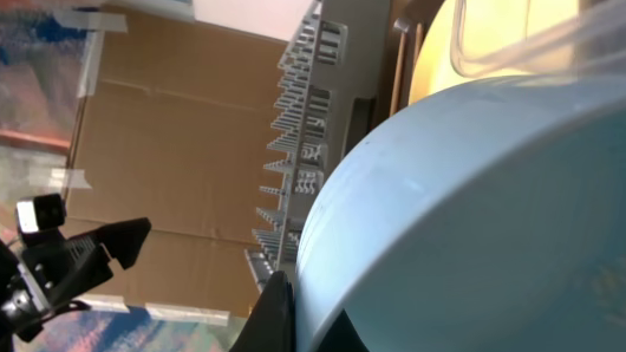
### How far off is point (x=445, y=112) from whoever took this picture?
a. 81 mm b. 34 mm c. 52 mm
a

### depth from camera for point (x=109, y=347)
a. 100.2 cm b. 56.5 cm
a

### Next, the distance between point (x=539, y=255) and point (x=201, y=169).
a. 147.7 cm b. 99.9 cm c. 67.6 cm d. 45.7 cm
b

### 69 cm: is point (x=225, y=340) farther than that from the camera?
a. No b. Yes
b

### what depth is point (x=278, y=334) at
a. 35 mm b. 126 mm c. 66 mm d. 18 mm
c

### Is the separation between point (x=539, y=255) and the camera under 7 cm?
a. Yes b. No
b

